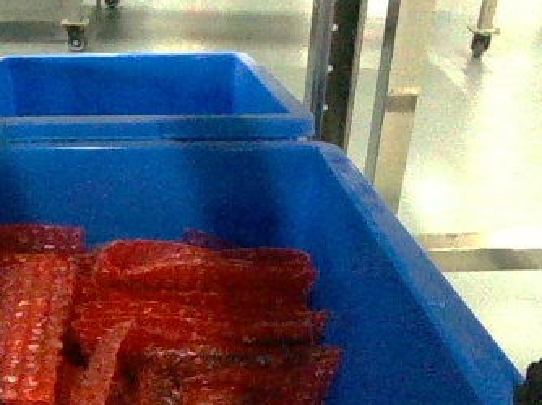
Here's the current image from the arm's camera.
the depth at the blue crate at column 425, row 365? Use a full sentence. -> The estimated depth of the blue crate at column 425, row 365 from the camera is 245 mm.
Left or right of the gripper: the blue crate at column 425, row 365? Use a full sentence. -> Relative to the gripper, the blue crate at column 425, row 365 is on the right.
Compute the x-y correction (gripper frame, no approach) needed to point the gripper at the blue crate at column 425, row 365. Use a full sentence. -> The alignment correction needed for the blue crate at column 425, row 365 in the tool frame is 77 mm right and 96 mm down.
